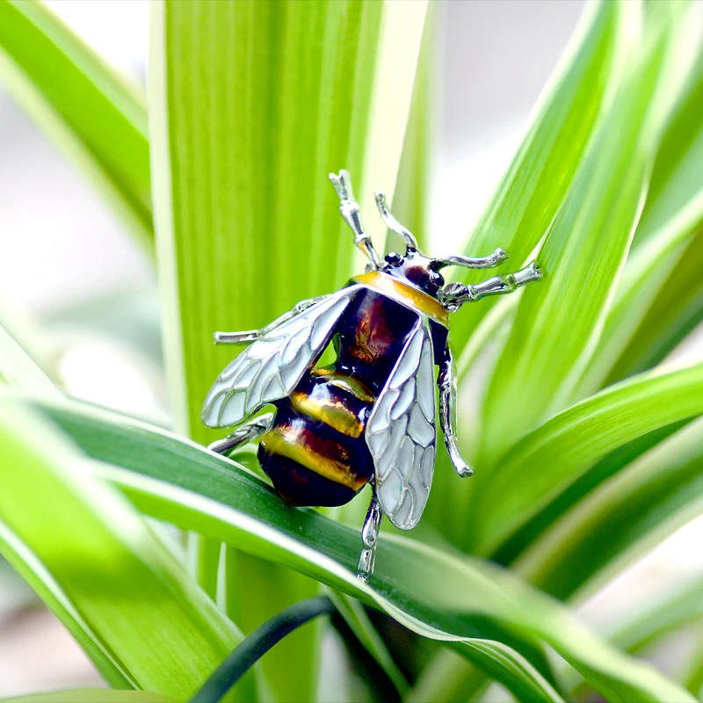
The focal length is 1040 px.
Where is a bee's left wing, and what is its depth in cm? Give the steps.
Pixel: (406, 431)
Endpoints: (397, 526), (420, 319)
Span in pixels = √((420 − 397)² + (526 − 319)²) = 208 px
Actual span ≈ 2.0 cm
Depth = focal length × actual span ÷ span in pixels = 1040 × 2.0 ÷ 208 = 10.0 cm
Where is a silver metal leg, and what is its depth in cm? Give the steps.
Pixel: (451, 412)
Endpoints: (447, 345), (460, 475)
Span in pixels = √((460 − 447)² + (475 − 345)²) = 131 px
Actual span ≈ 1.4 cm
Depth = focal length × actual span ÷ span in pixels = 1040 × 1.4 ÷ 131 = 11.1 cm
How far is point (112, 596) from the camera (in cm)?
8.6
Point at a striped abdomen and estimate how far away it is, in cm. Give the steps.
Pixel: (320, 440)
Endpoints: (304, 503), (336, 372)
Span in pixels = √((336 − 304)² + (503 − 372)²) = 135 px
Actual span ≈ 1.3 cm
Depth = focal length × actual span ÷ span in pixels = 1040 × 1.3 ÷ 135 = 10.0 cm
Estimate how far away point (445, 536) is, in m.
0.114
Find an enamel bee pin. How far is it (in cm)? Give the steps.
Pixel: (357, 385)
Endpoints: (290, 501), (427, 258)
Span in pixels = √((427 − 290)² + (501 − 258)²) = 279 px
Actual span ≈ 2.8 cm
Depth = focal length × actual span ÷ span in pixels = 1040 × 2.8 ÷ 279 = 10.4 cm
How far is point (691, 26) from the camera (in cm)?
10.3
